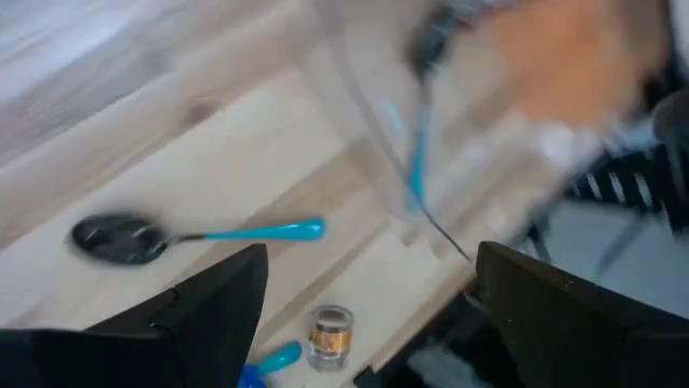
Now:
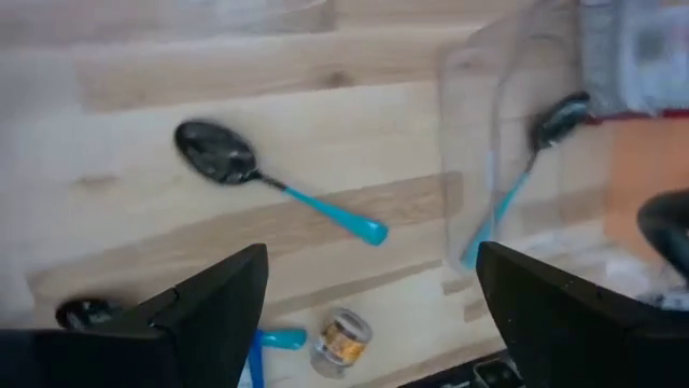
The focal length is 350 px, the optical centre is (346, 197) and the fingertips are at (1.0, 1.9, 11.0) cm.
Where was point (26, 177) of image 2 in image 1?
out of view
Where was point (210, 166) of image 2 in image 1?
[129, 252]
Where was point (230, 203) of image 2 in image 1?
[162, 274]
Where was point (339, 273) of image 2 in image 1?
[299, 278]
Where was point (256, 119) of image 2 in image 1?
[142, 188]
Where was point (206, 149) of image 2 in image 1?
[113, 239]
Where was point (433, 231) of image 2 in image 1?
[367, 199]
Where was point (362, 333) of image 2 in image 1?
[342, 322]
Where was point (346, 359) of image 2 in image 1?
[339, 350]
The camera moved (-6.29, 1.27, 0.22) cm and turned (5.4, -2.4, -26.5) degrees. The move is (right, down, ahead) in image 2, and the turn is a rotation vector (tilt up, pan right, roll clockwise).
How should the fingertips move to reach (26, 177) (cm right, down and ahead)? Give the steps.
In image 1: out of view, so can't triangulate
Estimated depth ≈ 23.8 cm
Right of the camera ≈ -22.1 cm
Down from the camera ≈ -1.4 cm
From the fingertips = (right, down, depth) - fingertips = (-22.1, -1.4, 23.8) - (1.0, 1.9, 11.0) = (-23.1, -3.3, 12.8) cm
Between the fingers? no
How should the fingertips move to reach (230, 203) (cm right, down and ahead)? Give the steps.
In image 1: (162, 274)
Lens distortion: small
Without the rotation = (162, 274) rotated by (-5.4, 2.4, 26.5) degrees = (155, 219)
Shift in x = 155 - 230 = -75 px
Pixels from centre = 155 - 346 = -191 px
Depth = (focal length · move right - pixels from centre · move ahead) / shift = (350 · (-6.29) - (-191) · 0.22) / (-75) = (-2201.5 - (-42.02)) / (-75) = -2159.48 / (-75) = 28.8 cm
Right of the camera = (x - centre x) · depth / focal length = (230 - 346) · 28.8 / 350 = -9.5 cm
Down from the camera = (y - centre y) · depth / focal length = (203 - 197) · 28.8 / 350 = 0.5 cm
From the fingertips = (right, down, depth) - fingertips = (-9.5, 0.5, 28.8) - (1.0, 1.9, 11.0) = (-10.5, -1.4, 17.8) cm
Between the fingers? no
